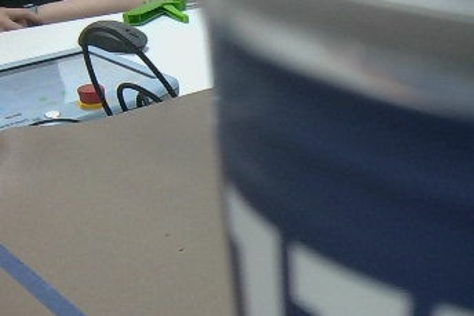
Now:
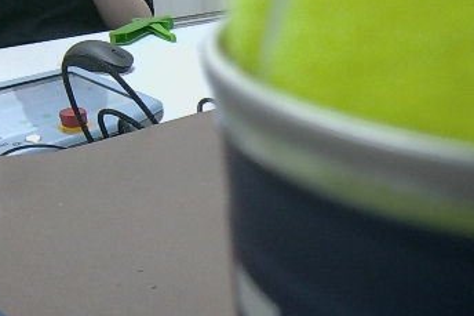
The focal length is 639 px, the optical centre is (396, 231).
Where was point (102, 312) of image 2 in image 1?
[132, 272]
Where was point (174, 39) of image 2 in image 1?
[186, 20]
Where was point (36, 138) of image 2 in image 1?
[56, 114]
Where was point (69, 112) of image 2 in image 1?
[89, 88]
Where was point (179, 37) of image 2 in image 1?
[191, 18]
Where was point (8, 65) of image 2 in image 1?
[24, 45]
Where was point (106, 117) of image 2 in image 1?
[126, 92]
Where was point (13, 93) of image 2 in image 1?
[29, 71]
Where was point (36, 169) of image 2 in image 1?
[60, 139]
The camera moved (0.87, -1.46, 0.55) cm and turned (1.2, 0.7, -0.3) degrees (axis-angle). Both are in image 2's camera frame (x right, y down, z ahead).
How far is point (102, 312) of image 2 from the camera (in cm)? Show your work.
Match in image 1: (132, 272)
Lens distortion: small
Corrected for the turn = (132, 272) rotated by (-1.2, -0.7, 0.3) degrees = (122, 284)
Shift in y = 284 - 312 = -28 px
Pixels from centre = 284 - 231 = 53 px
Depth = (focal length · move down - pixels from centre · move ahead) / shift = (639 · (-1.46) - 53 · 0.55) / (-28) = (-932.94 - 29.15) / (-28) = -962.09 / (-28) = 34.4 cm
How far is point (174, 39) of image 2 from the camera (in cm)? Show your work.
Match in image 1: (186, 20)
Lens distortion: small
Corrected for the turn = (186, 20) rotated by (-1.2, -0.7, 0.3) degrees = (180, 33)
Shift in x = 180 - 174 = 6 px, too small to triangulate
Estimated depth ≈ 119.6 cm
